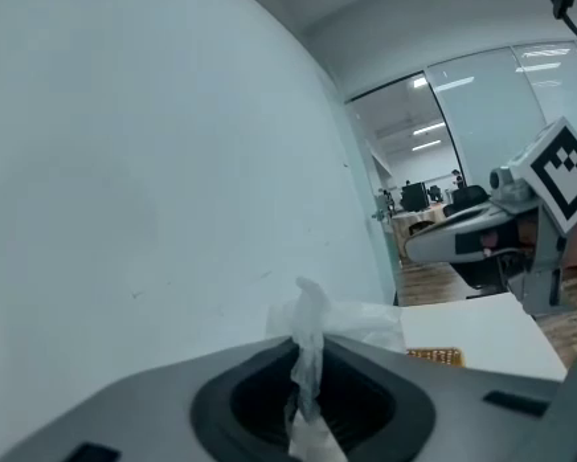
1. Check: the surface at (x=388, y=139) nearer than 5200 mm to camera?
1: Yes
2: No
1: Yes
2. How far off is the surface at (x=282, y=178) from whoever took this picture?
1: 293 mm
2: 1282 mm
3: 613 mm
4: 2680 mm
3: 613 mm
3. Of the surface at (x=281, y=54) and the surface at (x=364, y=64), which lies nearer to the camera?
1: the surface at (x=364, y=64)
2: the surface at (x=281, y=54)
2: the surface at (x=281, y=54)
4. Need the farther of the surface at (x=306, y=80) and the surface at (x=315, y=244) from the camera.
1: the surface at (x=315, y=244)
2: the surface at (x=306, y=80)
2: the surface at (x=306, y=80)
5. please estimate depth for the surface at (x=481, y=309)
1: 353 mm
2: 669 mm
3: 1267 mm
1: 353 mm
